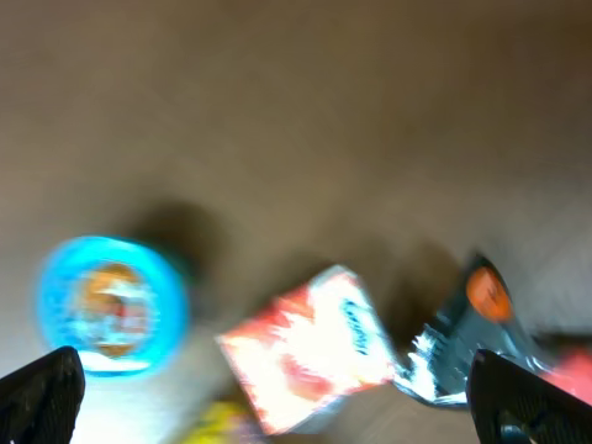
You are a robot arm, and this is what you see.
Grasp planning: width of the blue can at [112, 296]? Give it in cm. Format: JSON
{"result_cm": 7.9}

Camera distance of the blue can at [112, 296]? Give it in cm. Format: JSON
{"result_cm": 20.3}

